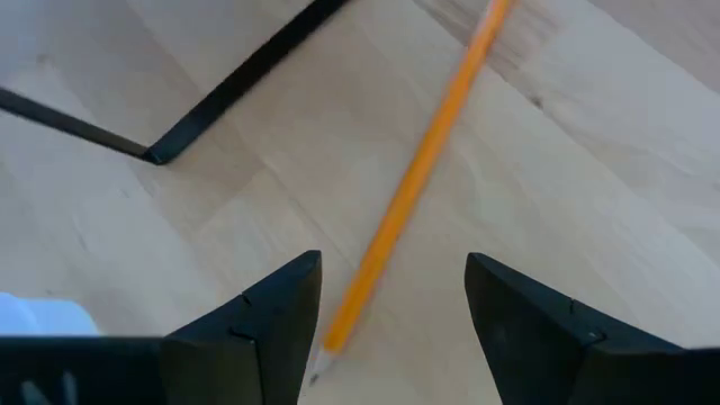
> Along the approach direction, how far is the orange pencil past the fingertips?
1.7 in
> What translation, sideways and vertical only, points the jaws at the orange pencil?
0.5 in right / 0.8 in up
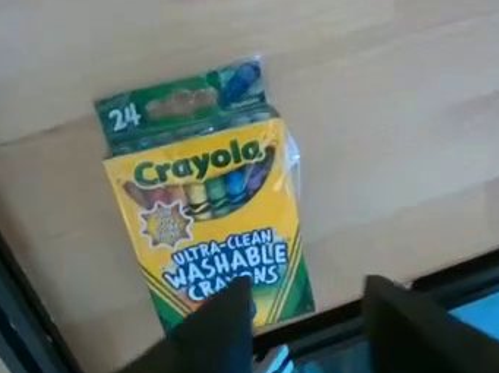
> Along the approach direction, how far is the Crayola crayon box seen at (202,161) past the fingertips?
3.4 in
> What translation, sideways and vertical only, points the jaws at the Crayola crayon box?
1.3 in left / 0.5 in up
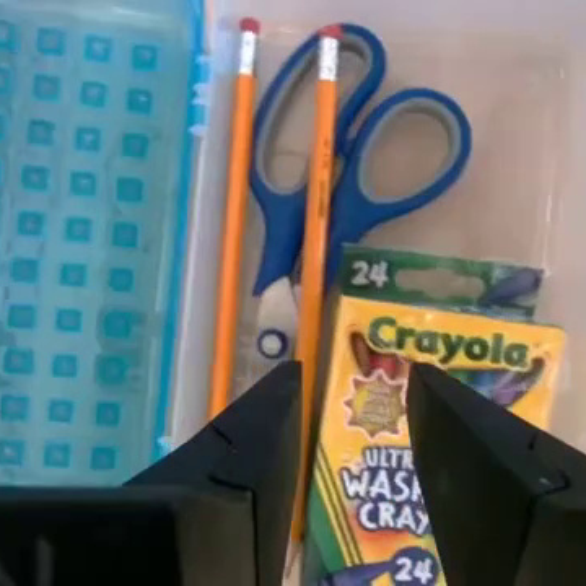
> Along the approach direction, how far is the blue-handled scissors past the fingertips?
3.6 in
> What translation, sideways and vertical only, points the jaws at the yellow-green crayon box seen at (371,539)?
0.4 in right / 2.9 in down
